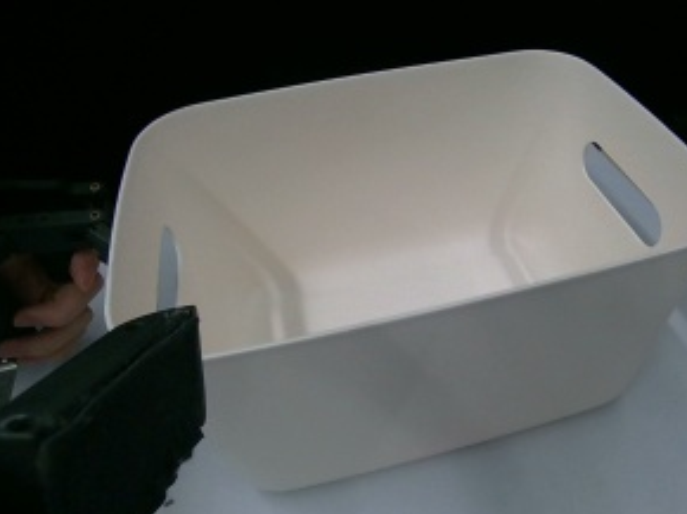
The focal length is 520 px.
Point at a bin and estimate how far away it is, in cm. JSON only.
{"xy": [422, 344], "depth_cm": 20.0}
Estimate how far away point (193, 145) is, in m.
0.294
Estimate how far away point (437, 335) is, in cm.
19.8
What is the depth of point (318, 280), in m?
0.392
